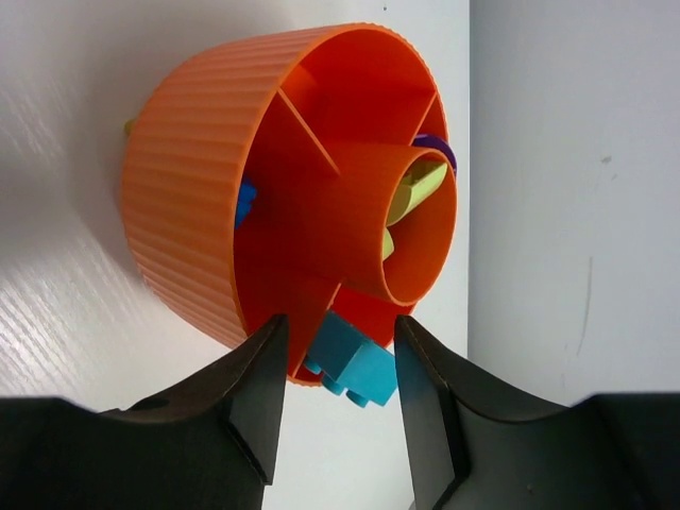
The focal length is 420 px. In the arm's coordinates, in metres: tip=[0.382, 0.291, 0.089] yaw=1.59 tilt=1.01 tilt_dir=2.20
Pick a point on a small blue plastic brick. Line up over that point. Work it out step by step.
Small blue plastic brick: at (353, 361)
Where the gripper would land: (169, 258)
Error right in the image ≈ 0.004 m
Error up in the image ≈ -0.017 m
Image right, in the arm's axes = (cos(yaw), sin(yaw)) = (cos(1.59), sin(1.59)) = (-0.019, 1.000)
Image up, in the arm's axes = (-sin(yaw), cos(yaw)) = (-1.000, -0.019)
Move = error right × image right + error up × image up = 0.004 × (-0.019, 1.000) + (-0.017) × (-1.000, -0.019) = (0.017, 0.004) m
Goal = tip + move = (0.382, 0.291) + (0.017, 0.004) = (0.399, 0.295) m
Distance to move = √(0.017² + 0.004²) = 0.017 m
Lined up already (within 0.02 m)? 0.017 < 0.02, so yes
